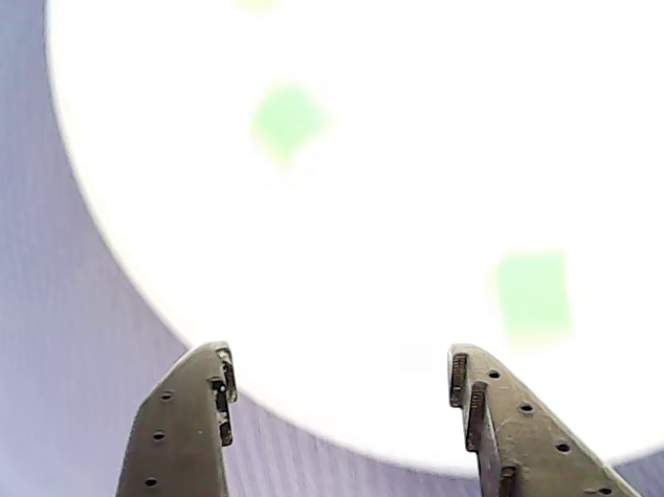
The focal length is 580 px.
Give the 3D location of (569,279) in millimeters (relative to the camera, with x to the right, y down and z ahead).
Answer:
(77, 10, 174)

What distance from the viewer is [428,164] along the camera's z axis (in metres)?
0.18

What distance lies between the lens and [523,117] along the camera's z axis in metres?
0.16

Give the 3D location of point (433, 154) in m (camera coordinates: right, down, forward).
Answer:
(0.031, -0.029, 0.176)

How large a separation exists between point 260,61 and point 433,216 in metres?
0.08

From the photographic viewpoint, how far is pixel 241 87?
0.19m

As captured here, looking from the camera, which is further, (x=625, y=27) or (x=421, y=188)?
(x=421, y=188)

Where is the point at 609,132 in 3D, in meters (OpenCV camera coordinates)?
(0.080, -0.034, 0.148)

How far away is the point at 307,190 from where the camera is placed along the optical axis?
0.661ft

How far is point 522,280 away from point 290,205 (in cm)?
8.5

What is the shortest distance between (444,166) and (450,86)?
0.086 feet

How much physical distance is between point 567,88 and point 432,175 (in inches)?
2.07

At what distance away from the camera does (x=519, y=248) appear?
17.7 centimetres

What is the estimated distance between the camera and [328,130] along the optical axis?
188 mm

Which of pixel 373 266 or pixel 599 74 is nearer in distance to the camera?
pixel 599 74

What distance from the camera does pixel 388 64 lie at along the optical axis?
169 millimetres

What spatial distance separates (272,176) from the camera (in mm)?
205

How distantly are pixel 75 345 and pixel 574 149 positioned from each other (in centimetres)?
23.4

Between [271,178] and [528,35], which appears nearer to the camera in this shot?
[528,35]

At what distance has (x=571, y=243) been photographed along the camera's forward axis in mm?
169

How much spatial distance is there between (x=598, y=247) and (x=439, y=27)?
0.08 meters
